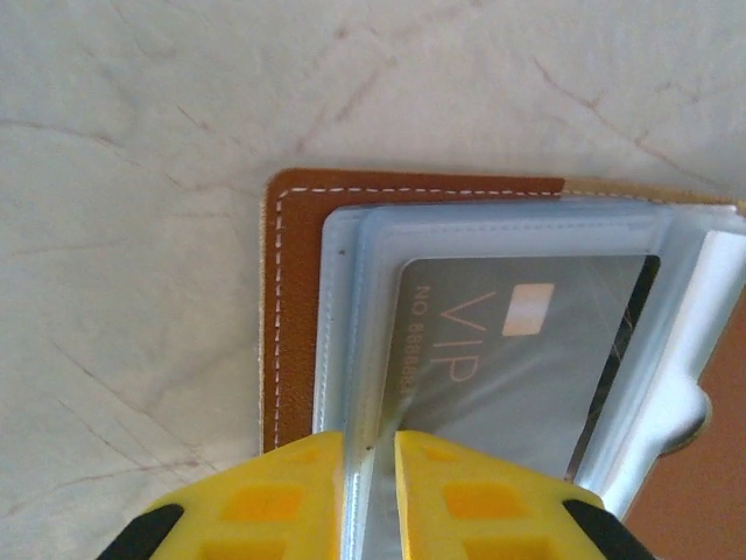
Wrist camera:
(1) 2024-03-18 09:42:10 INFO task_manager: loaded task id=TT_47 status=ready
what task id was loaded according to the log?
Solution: TT_47
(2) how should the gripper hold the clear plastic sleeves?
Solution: gently by the edge, without creasing them
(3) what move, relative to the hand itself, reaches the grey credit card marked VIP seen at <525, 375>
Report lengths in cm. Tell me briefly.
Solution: Looks like 3.1 cm to the right, 1.5 cm up and 0.6 cm forward.
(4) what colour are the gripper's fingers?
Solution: bright yellow
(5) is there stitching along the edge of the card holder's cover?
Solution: yes, a line of pale stitching runs along its edge.
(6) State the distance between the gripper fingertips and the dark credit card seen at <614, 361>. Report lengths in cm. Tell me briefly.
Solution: The dark credit card seen at <614, 361> is 5.6 cm away.
